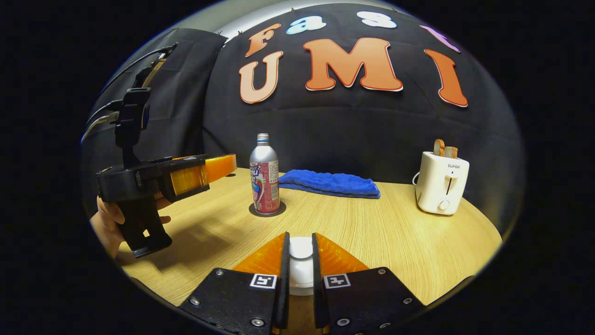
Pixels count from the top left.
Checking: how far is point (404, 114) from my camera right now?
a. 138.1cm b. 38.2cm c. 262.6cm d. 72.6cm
b.
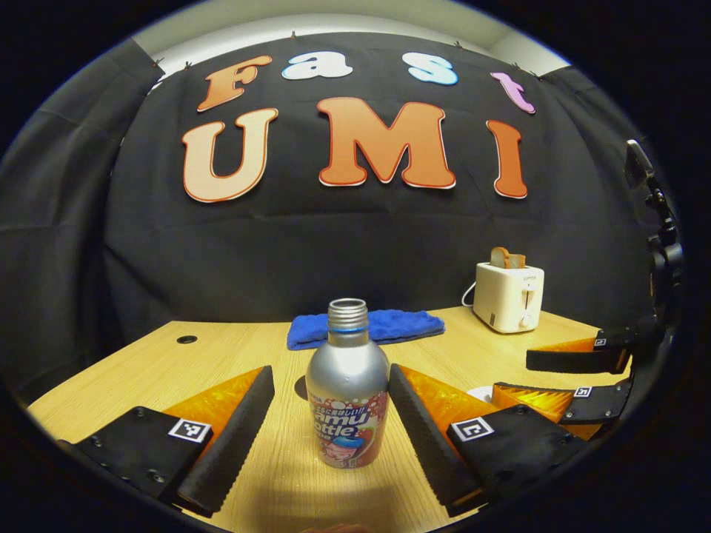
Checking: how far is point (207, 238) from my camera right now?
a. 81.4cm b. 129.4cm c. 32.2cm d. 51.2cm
d.
